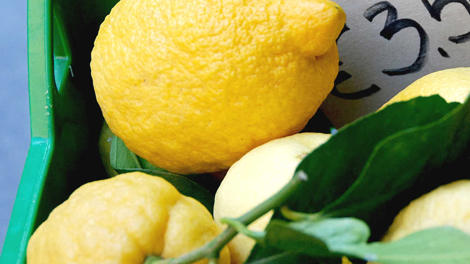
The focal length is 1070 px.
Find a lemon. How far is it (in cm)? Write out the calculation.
Position in the image: (214, 61)
Endpoints: (100, 102), (343, 17)
Apparent size = √((343 - 100)² + (102 - 17)²) = 257 px
Real size ≈ 10.9 cm
Distance = focal length × real size / apparent size = 1070 × 10.9 / 257 = 45.4 cm
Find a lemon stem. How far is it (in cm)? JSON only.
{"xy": [223, 239], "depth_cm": 35.7}
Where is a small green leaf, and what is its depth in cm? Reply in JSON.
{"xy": [392, 254], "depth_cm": 31.7}
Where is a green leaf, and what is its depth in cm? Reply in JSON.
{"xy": [401, 169], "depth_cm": 36.2}
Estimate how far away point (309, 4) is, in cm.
44.9
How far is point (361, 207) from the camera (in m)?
0.359
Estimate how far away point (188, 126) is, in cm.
45.4
